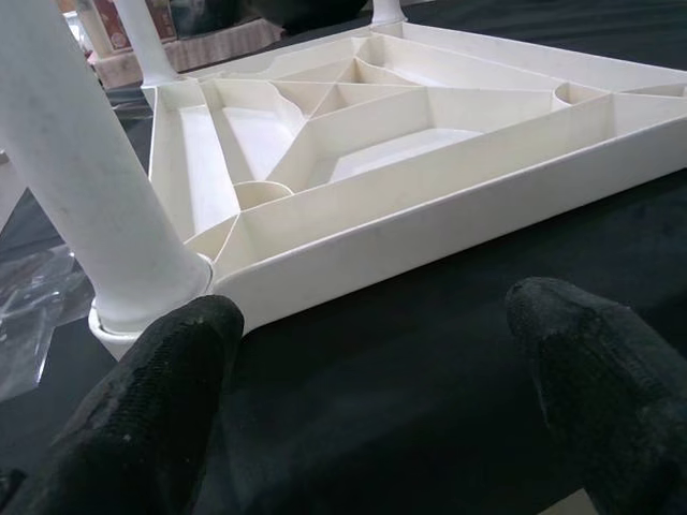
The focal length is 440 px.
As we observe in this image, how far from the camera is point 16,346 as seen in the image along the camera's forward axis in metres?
0.224

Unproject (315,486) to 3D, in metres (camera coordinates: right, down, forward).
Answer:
(-0.011, 0.080, 0.150)

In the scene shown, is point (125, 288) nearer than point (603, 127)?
Yes

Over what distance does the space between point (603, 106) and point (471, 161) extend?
8.8 centimetres

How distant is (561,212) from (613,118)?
7.5 centimetres

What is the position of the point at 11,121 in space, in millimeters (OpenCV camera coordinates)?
(-94, -37, 121)

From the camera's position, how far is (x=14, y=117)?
0.394 feet

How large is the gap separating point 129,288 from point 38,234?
8.95 inches

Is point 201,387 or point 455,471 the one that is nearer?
point 201,387

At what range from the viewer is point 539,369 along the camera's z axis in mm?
84

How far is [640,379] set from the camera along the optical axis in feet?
0.203

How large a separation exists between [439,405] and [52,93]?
0.535 ft

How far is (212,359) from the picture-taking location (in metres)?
0.081

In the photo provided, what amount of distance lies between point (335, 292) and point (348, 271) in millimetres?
12

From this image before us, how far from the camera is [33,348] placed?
0.220m

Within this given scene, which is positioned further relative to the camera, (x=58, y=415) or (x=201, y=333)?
(x=58, y=415)

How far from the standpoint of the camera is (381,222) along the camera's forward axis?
193mm

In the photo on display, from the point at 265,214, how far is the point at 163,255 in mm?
66

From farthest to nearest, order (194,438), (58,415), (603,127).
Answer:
1. (603,127)
2. (58,415)
3. (194,438)

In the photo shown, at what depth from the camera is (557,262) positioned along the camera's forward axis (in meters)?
0.206

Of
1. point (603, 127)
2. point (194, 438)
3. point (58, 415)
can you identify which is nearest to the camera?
point (194, 438)

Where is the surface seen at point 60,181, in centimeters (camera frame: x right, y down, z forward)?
(-8.8, -2.3, 13.2)

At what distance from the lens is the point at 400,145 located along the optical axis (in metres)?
0.332
